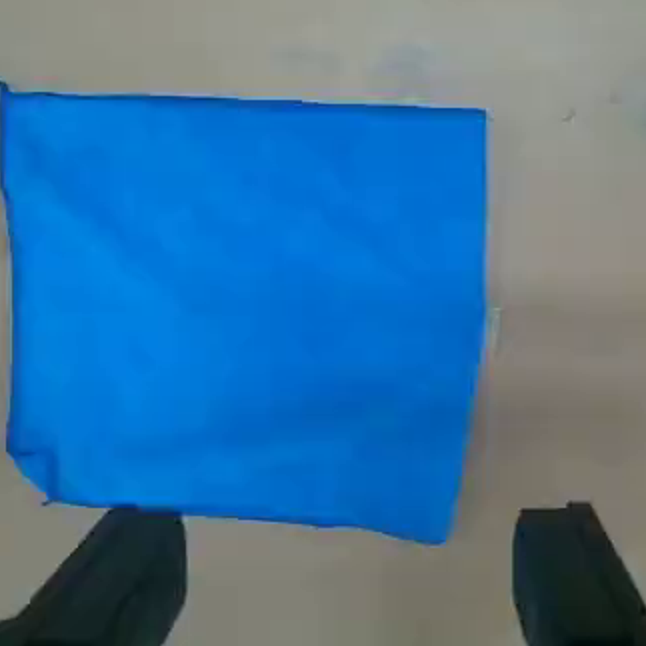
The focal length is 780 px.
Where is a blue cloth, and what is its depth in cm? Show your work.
Pixel: (249, 299)
Edges: (14, 304), (483, 327)
Apparent size = √((483 - 14)² + (327 - 304)²) = 470 px
True size ≈ 38.4 cm
Depth = focal length × true size / apparent size = 780 × 38.4 / 470 = 63.7 cm
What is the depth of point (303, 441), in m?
0.634
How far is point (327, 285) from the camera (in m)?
0.611
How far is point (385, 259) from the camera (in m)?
0.605
